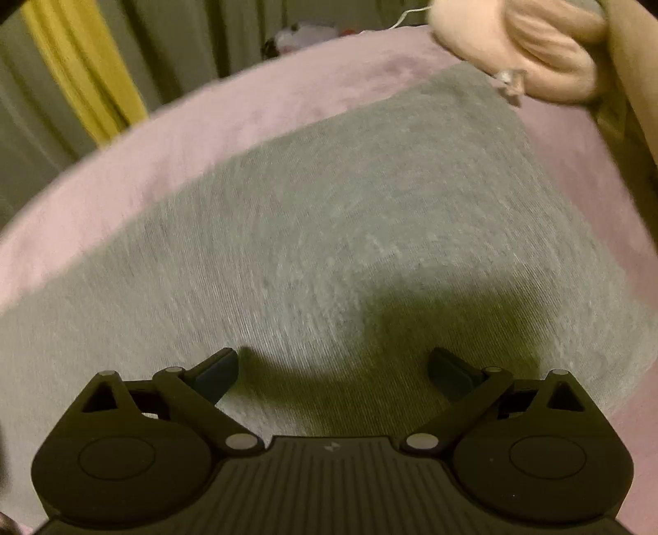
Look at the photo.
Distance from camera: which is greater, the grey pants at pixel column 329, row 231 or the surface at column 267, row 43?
surface at column 267, row 43
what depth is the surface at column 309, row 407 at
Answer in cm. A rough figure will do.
14
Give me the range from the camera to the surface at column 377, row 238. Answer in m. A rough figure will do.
0.16
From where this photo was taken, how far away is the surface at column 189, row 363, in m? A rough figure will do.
0.15
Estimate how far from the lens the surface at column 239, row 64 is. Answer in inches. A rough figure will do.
31
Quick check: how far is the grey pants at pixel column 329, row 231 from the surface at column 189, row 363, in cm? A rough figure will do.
11
